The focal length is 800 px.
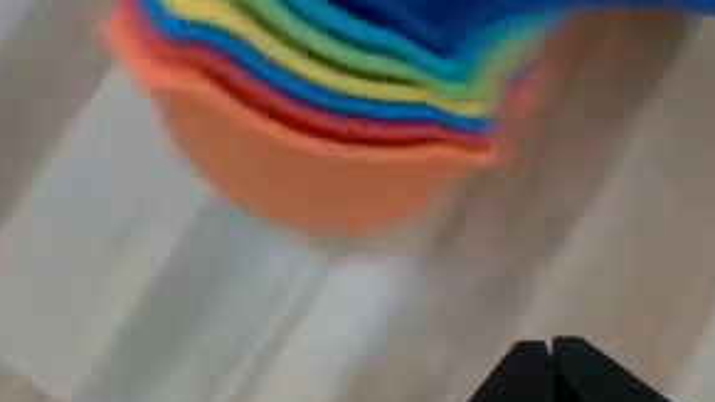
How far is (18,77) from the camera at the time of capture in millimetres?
230

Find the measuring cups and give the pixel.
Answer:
[339, 11]

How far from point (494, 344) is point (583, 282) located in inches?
1.13

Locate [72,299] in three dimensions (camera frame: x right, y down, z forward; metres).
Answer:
(-0.073, 0.026, 0.218)

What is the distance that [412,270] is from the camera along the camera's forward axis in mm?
211

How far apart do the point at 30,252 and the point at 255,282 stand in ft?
0.194

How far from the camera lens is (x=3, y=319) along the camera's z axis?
219 millimetres

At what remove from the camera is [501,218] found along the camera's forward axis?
0.693 feet

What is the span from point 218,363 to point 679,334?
121mm

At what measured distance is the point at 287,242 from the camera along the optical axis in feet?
0.708

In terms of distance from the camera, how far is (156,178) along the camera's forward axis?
22.2 cm

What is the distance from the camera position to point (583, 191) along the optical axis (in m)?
0.210

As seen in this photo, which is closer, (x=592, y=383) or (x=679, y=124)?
(x=592, y=383)

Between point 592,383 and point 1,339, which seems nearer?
point 592,383

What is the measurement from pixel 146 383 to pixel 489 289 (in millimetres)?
92

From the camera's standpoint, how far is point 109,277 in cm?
21.9

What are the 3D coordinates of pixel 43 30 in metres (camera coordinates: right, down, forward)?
(-0.084, -0.046, 0.232)
